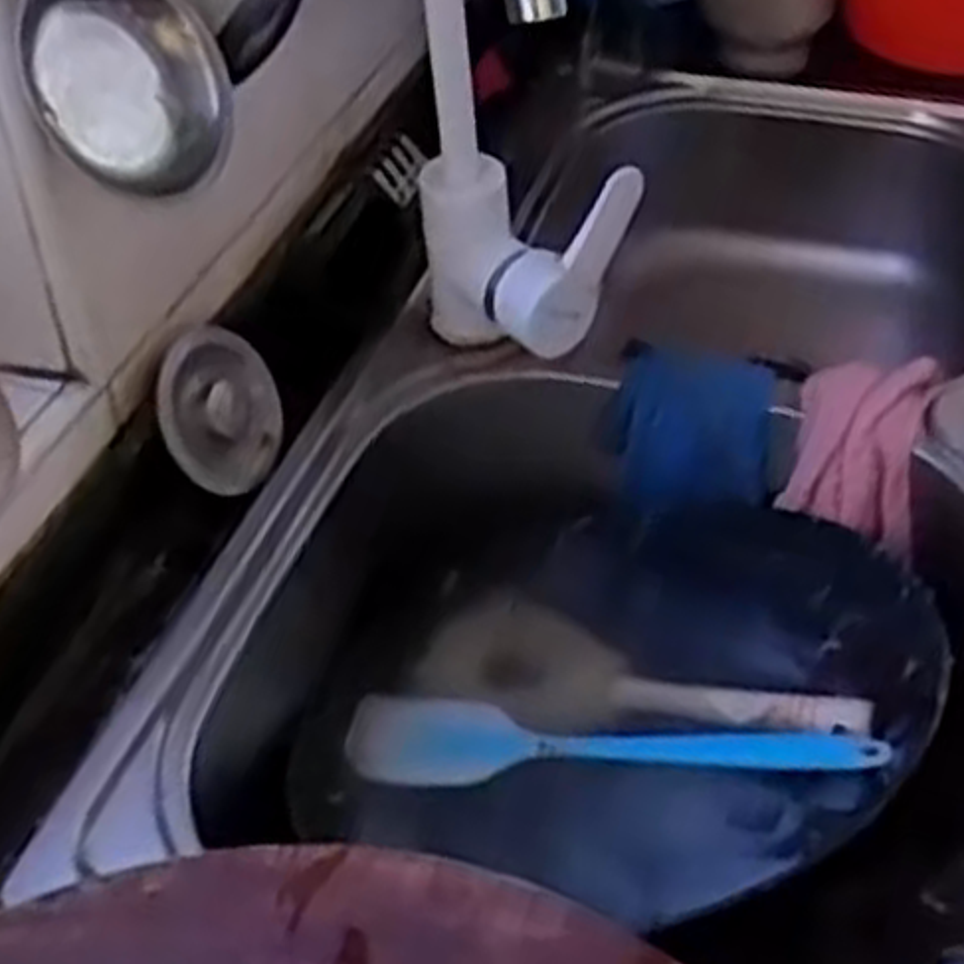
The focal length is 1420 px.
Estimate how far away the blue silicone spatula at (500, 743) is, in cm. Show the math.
Edge pixels: (344, 740), (884, 743)
Actual span ≈ 26.7 cm
Span in the image = √((884 - 344)² + (743 - 740)²) = 540 px
Depth = focal length · actual span / span in the image = 1420 · 26.7 / 540 = 70.2 cm
